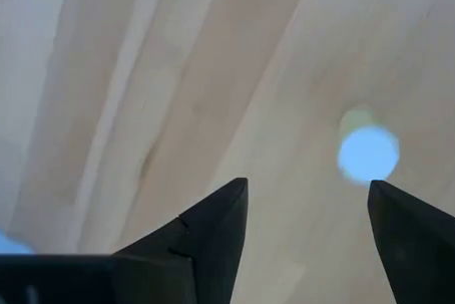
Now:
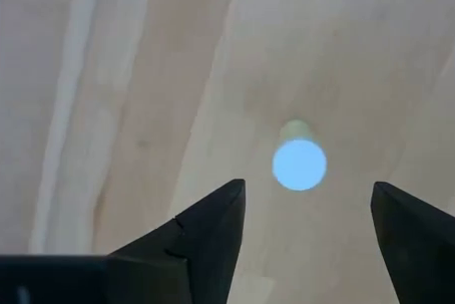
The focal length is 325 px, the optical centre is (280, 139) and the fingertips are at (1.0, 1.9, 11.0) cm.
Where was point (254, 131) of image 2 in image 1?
[313, 114]
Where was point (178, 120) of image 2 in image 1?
[238, 92]
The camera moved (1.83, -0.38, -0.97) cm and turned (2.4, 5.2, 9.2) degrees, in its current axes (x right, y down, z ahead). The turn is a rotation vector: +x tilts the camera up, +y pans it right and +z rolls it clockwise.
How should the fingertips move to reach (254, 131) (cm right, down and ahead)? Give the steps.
Match in image 1: (313, 114)
Lens distortion: small
Corrected for the turn = (313, 114) rotated by (-2.4, -5.2, -9.2) degrees = (280, 125)
Parallax in x = 280 − 254 = 26 px
Pixels from centre = 280 − 280 = 0 px
Depth = (focal length × move right − pixels from centre × move ahead) ÷ parallax = (325 × 1.83 − 0 × (-0.97)) ÷ 26 = (594.75 − 0) ÷ 26 = 594.75 ÷ 26 = 22.9 cm
Right of the camera = (x − centre x) × depth ÷ focal length = (254 − 280) × 22.9 ÷ 325 = -1.8 cm
Down from the camera = (y − centre y) × depth ÷ focal length = (131 − 139) × 22.9 ÷ 325 = -0.6 cm
Offset = (right, down, depth) − fingertips = (-1.8, -0.6, 22.9) − (1.0, 1.9, 11.0) = (-2.8, -2.5, 11.9) cm
Between the fingers? no
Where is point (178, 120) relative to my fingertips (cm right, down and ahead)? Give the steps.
Match in image 1: (238, 92)
Lens distortion: small
Corrected for the turn = (238, 92) rotated by (-2.4, -5.2, -9.2) degrees = (202, 115)
Parallax in x = 202 − 178 = 24 px
Pixels from centre = 202 − 280 = -78 px
Depth = (focal length × move right − pixels from centre × move ahead) ÷ parallax = (325 × 1.83 − (-78) × (-0.97)) ÷ 24 = (594.75 − 75.66) ÷ 24 = 519.09 ÷ 24 = 21.6 cm
Right of the camera = (x − centre x) × depth ÷ focal length = (178 − 280) × 21.6 ÷ 325 = -6.8 cm
Down from the camera = (y − centre y) × depth ÷ focal length = (120 − 139) × 21.6 ÷ 325 = -1.3 cm
Offset = (right, down, depth) − fingertips = (-6.8, -1.3, 21.6) − (1.0, 1.9, 11.0) = (-7.8, -3.2, 10.6) cm
Between the fingers? no
